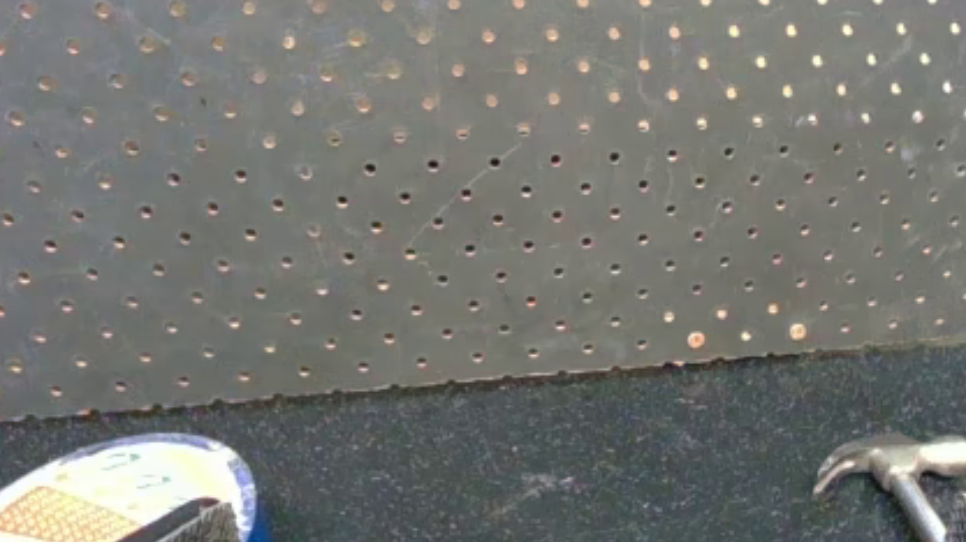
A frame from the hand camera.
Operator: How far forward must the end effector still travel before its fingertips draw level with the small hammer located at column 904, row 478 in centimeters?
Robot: about 14.9 centimeters
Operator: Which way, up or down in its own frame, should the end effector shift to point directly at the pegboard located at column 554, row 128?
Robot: down
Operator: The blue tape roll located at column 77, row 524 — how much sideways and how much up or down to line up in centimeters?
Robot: left by 16.3 centimeters, down by 10.6 centimeters
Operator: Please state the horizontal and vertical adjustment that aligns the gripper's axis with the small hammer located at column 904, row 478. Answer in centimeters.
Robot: right by 11.7 centimeters, down by 13.4 centimeters
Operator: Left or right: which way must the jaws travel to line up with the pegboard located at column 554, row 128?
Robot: left
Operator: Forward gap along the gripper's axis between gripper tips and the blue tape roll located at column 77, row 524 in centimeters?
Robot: about 9.4 centimeters
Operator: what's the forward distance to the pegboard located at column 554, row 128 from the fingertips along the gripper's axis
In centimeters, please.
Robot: about 23.5 centimeters
